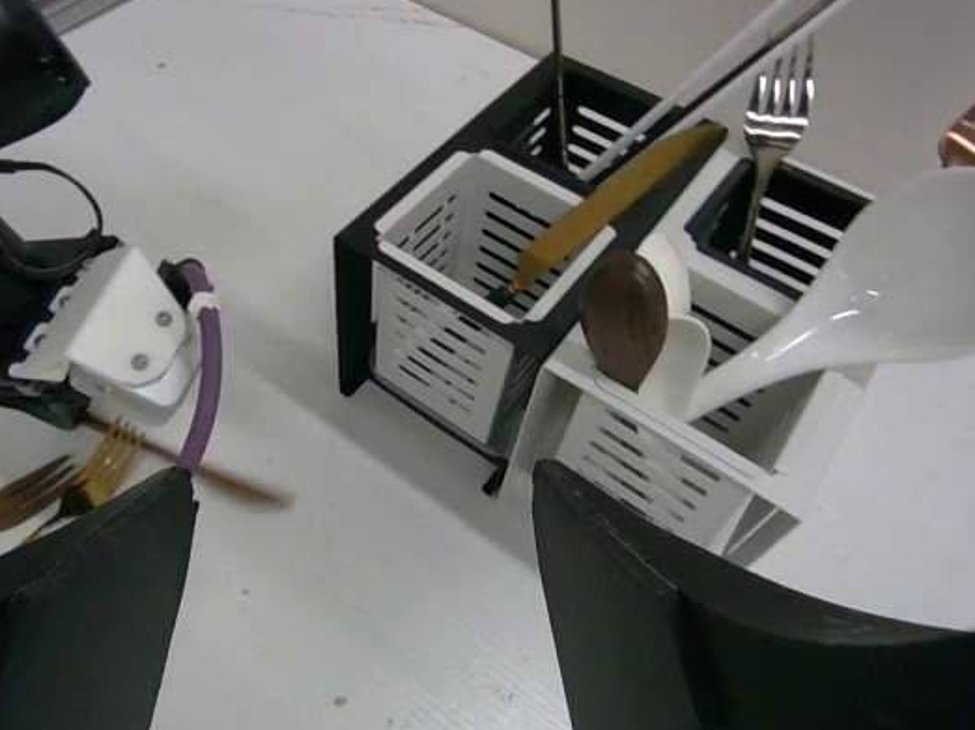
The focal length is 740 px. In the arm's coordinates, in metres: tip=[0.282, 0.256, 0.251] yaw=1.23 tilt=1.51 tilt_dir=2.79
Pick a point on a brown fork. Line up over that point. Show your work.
Brown fork: at (17, 501)
Where the gripper would land: (362, 728)
Error right in the image ≈ -0.183 m
Error up in the image ≈ 0.109 m
Image right, in the arm's axes = (cos(yaw), sin(yaw)) = (cos(1.23), sin(1.23)) = (0.334, 0.942)
Image up, in the arm's axes = (-sin(yaw), cos(yaw)) = (-0.942, 0.334)
Move = error right × image right + error up × image up = -0.183 × (0.334, 0.942) + 0.109 × (-0.942, 0.334) = (-0.164, -0.136) m
Goal = tip + move = (0.282, 0.256) + (-0.164, -0.136) = (0.118, 0.120) m
Length of the move = √((-0.164)² + (-0.136)²) = 0.213 m
Lined up to begin with (within 0.02 m)? 0.213 ≥ 0.02, so no
